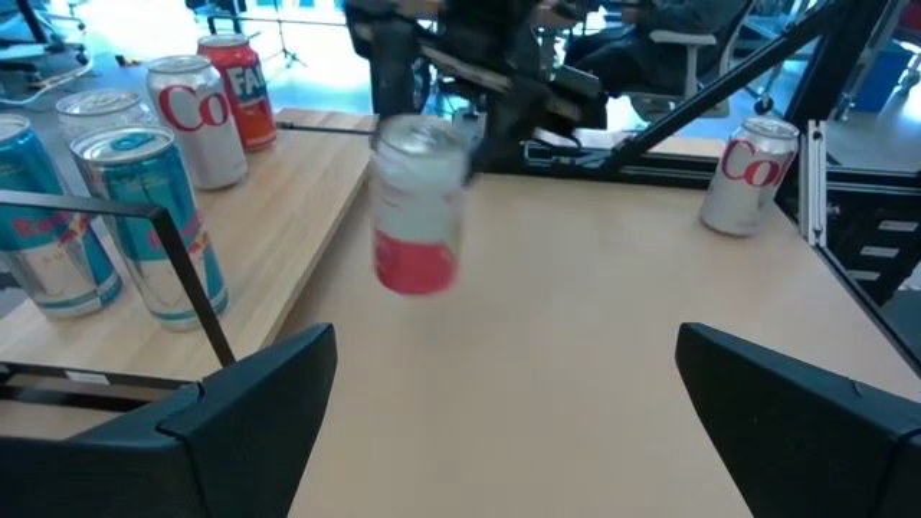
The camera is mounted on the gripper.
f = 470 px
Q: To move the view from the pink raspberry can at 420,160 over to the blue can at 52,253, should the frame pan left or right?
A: Left.
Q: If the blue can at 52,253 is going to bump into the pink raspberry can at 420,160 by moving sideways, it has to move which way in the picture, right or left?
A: Right.
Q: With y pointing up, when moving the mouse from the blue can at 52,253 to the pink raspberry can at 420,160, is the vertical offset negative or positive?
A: Positive.
